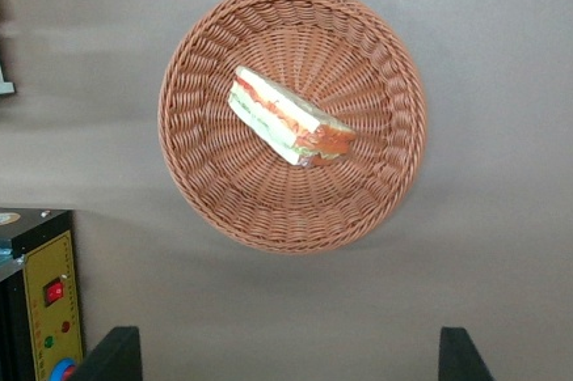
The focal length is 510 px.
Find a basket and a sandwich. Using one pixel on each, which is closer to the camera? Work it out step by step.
Basket: at (205, 181), depth ≈ 59.5 cm
Sandwich: at (287, 118), depth ≈ 49.8 cm
Compare the depths: 49.8 < 59.5
Answer: sandwich
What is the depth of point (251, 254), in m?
0.640
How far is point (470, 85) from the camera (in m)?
0.587
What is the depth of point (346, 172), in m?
0.602
